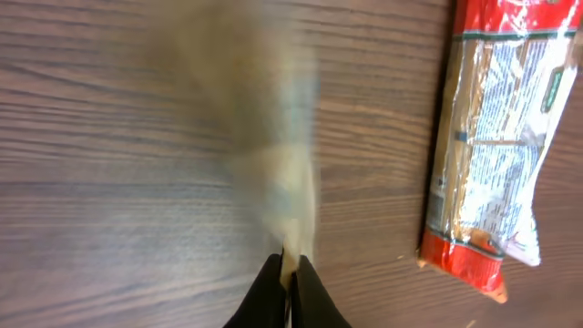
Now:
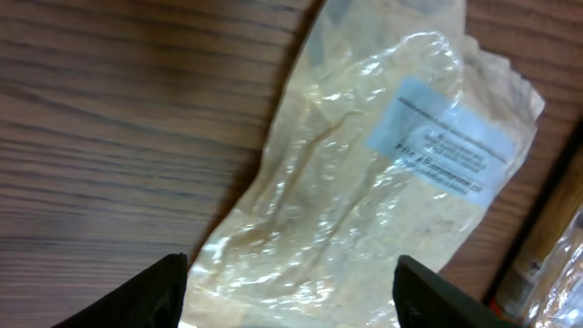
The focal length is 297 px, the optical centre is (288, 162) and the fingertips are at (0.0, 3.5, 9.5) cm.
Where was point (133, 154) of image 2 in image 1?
[97, 108]
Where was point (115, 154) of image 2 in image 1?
[84, 109]
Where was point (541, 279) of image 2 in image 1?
[446, 191]
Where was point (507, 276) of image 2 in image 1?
[429, 200]
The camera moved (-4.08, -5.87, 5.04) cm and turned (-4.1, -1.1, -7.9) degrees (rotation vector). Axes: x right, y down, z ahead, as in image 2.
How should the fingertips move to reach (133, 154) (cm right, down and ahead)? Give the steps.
Same point in image 1: (97, 108)
Lens distortion: small
Without the rotation = (97, 108) rotated by (4.1, 1.1, 7.9) degrees = (112, 61)
Disparity in y = 61 - 154 = -93 px
Pixels from centre = 61 - 162 = -101 px
Depth = (focal length × move down - pixels from centre × move ahead) / disparity = (297 × (-5.87) - (-101) × 5.04) / (-93) = (-1743.39 - (-509.04)) / (-93) = -1234.35 / (-93) = 13.3 cm
Right of the camera = (x - centre x) × depth / focal length = (133 - 288) × 13.3 / 297 = -6.9 cm
Down from the camera = (y - centre y) × depth / focal length = (154 - 162) × 13.3 / 297 = -0.4 cm
Offset = (right, down, depth) - fingertips = (-6.9, -0.4, 13.3) - (0.0, 3.5, 9.5) = (-6.9, -3.9, 3.8) cm
Between the fingers? no
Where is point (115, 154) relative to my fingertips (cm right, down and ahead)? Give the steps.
Same point in image 1: (84, 109)
Lens distortion: small
Without the rotation = (84, 109) rotated by (4.1, 1.1, 7.9) degrees = (99, 60)
Disparity in y = 60 - 154 = -94 px
Pixels from centre = 60 - 162 = -102 px
Depth = (focal length × move down - pixels from centre × move ahead) / disparity = (297 × (-5.87) - (-102) × 5.04) / (-94) = (-1743.39 - (-514.08)) / (-94) = -1229.31 / (-94) = 13.1 cm
Right of the camera = (x - centre x) × depth / focal length = (115 - 288) × 13.1 / 297 = -7.6 cm
Down from the camera = (y - centre y) × depth / focal length = (154 - 162) × 13.1 / 297 = -0.4 cm
Offset = (right, down, depth) - fingertips = (-7.6, -0.4, 13.1) - (0.0, 3.5, 9.5) = (-7.6, -3.9, 3.6) cm
Between the fingers? no
